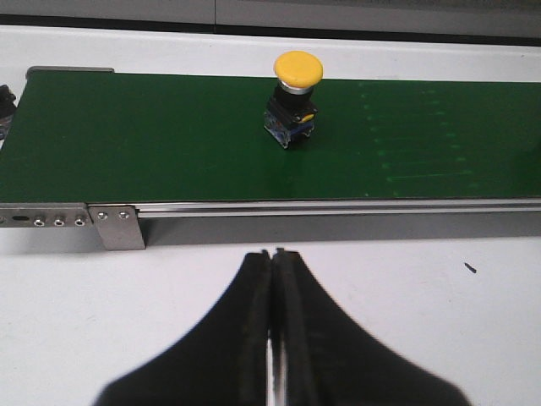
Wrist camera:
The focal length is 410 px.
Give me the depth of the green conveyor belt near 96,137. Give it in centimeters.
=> Roughly 34.9 centimeters from the viewpoint.
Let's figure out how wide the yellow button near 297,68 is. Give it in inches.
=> Best guess: 1.4 inches.
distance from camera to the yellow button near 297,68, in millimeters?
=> I'd say 309 millimeters.
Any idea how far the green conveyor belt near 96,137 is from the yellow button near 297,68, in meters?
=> Roughly 0.177 meters.
